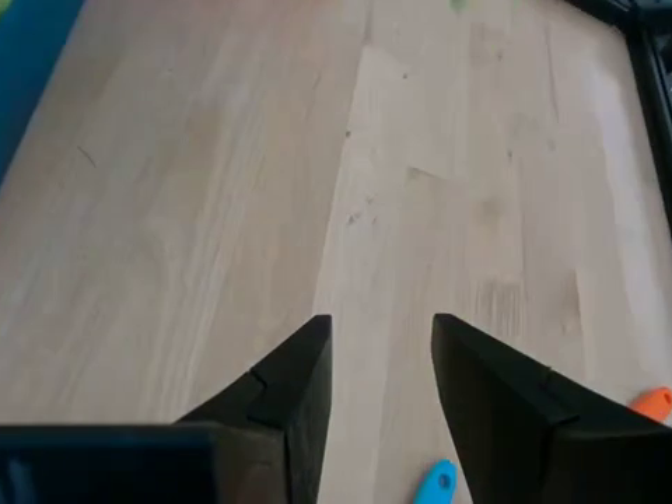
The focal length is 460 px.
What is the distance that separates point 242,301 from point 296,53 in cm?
18.2

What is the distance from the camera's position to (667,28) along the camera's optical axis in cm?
50.5

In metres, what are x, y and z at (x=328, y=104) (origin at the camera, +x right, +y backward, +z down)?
(-0.005, -0.303, -0.098)

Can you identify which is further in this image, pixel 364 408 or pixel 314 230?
pixel 314 230

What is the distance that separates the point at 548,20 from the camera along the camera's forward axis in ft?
1.521

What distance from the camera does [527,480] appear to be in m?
0.064

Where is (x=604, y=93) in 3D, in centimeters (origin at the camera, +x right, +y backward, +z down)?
(26.4, -44.7, -15.6)

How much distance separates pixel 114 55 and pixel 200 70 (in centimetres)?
4.8

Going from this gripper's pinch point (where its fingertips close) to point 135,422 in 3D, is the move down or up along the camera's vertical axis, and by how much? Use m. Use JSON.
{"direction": "down", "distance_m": 0.051}

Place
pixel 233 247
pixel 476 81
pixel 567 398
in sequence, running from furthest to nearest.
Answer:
pixel 476 81, pixel 233 247, pixel 567 398

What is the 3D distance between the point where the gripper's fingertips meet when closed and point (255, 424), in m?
0.056

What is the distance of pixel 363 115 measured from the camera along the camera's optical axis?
0.311 m

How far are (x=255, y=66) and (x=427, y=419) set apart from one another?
236 mm

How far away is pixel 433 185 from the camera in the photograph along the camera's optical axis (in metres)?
0.308

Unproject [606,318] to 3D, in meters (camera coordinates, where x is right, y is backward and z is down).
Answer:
(0.190, -0.317, 0.047)

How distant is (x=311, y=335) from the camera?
0.092m

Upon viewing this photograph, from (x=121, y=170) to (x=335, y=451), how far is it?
0.573 ft

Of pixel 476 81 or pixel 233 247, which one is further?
pixel 476 81

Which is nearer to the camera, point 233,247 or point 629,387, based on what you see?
point 233,247

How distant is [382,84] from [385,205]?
102mm

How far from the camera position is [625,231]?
0.366 metres

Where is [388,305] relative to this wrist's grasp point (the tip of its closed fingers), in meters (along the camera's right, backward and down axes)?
(0.019, -0.147, 0.011)

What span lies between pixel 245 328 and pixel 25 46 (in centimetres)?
15.4

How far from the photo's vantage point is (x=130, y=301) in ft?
0.678

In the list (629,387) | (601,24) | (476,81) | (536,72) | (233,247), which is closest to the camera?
(233,247)

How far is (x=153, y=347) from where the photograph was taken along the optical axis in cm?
20.2

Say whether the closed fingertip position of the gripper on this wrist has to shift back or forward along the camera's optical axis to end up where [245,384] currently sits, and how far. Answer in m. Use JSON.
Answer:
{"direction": "back", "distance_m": 0.039}
